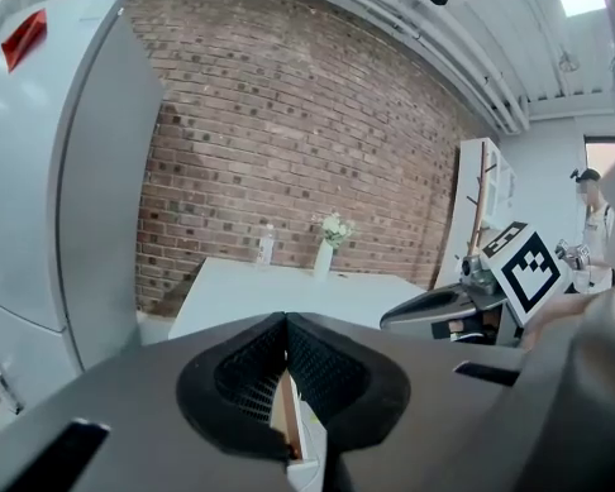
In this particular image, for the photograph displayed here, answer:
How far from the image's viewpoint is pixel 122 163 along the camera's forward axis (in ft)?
1.382

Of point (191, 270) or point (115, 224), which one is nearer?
point (115, 224)

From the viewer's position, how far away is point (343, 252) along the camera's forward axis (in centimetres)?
114.7

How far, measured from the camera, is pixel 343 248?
1.141 metres

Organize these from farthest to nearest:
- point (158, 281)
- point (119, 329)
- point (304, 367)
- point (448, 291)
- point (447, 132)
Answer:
1. point (447, 132)
2. point (158, 281)
3. point (119, 329)
4. point (448, 291)
5. point (304, 367)

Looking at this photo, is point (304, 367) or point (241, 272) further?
point (241, 272)

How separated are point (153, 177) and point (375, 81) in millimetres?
1404

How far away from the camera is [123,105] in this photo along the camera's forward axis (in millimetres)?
316

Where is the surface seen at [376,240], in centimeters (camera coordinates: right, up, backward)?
(44.2, 2.7, -122.3)

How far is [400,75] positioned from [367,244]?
1.233 meters

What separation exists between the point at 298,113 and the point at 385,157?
60.8 cm

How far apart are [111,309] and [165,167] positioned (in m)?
0.648

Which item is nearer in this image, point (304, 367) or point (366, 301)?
point (304, 367)

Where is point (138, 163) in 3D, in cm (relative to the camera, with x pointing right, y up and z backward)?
(-65.5, 30.7, -53.3)

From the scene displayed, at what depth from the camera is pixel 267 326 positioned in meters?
0.089

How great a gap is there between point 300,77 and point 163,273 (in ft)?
4.116

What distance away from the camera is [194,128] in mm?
684

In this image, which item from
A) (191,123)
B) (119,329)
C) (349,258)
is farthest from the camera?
(349,258)

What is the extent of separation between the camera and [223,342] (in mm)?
70

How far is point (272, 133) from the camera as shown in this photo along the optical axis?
82.6 centimetres

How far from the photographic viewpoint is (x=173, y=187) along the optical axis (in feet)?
2.378

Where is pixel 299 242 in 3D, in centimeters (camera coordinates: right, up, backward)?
(-4.3, 1.9, -102.6)

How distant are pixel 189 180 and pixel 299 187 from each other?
0.542 metres
